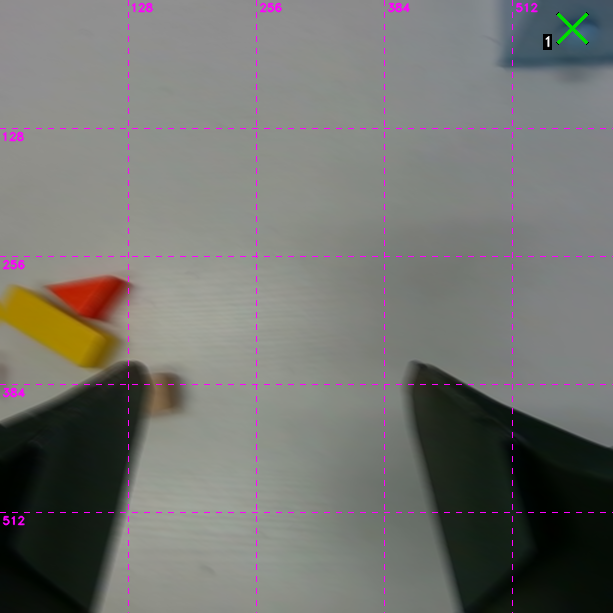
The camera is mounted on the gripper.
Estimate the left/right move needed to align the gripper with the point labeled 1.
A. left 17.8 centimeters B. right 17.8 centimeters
B
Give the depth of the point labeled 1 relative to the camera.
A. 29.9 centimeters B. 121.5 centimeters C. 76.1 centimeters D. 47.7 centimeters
A
